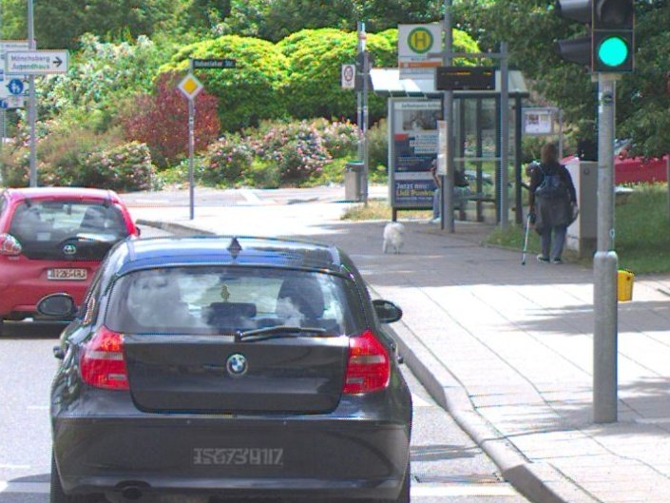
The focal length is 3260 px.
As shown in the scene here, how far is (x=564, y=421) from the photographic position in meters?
21.9

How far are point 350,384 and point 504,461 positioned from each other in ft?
19.0

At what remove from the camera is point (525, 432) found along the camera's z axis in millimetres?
21398

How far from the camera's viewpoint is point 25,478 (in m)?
18.5

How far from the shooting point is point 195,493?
47.1 ft

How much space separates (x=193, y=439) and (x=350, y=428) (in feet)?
2.30

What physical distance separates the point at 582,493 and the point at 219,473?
3.09 m

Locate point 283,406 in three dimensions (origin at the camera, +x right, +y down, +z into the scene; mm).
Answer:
(-229, 680, 14411)

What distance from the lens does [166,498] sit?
1431 centimetres

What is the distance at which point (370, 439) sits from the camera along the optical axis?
1440 centimetres

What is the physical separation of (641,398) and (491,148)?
39434 mm

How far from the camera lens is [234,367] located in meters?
14.4

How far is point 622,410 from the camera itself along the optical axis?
22328 millimetres

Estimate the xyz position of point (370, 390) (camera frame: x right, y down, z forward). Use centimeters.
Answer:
(16, 62, 1454)

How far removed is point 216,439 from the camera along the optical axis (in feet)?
46.8

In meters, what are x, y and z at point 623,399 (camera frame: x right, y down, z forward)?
(2.07, 1.05, 23.32)

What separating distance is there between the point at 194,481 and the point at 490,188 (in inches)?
1757
